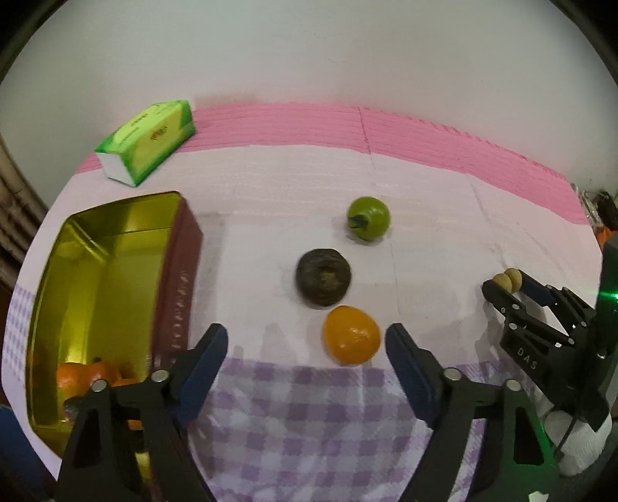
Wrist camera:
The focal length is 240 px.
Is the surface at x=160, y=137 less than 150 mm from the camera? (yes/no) No.
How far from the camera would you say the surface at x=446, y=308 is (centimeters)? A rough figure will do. Roughly 17 cm.
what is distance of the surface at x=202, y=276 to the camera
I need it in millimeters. Approximately 182 mm.
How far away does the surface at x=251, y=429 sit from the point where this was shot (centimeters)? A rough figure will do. Depth: 13 cm.
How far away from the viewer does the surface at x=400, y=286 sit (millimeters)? About 182 mm.
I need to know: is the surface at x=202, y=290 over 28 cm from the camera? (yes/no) No.
